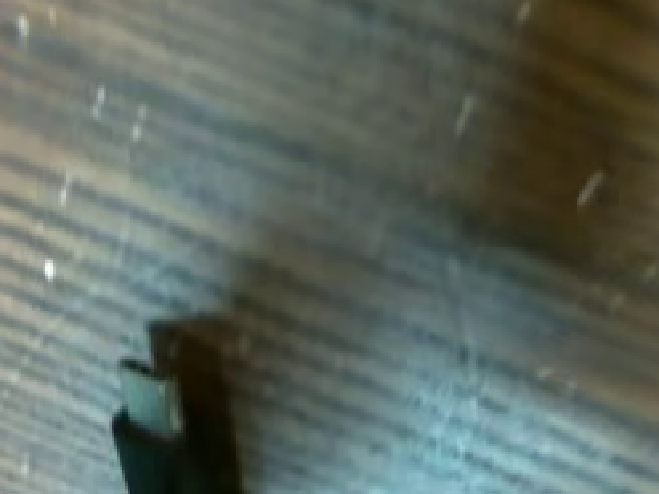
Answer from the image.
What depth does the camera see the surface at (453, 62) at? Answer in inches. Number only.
3.0
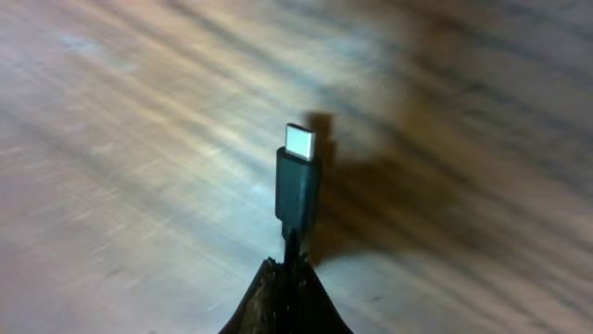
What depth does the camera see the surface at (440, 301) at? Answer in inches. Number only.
3.8
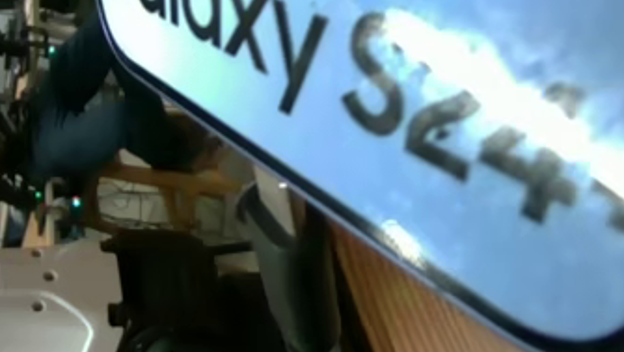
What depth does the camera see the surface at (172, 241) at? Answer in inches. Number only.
14.8
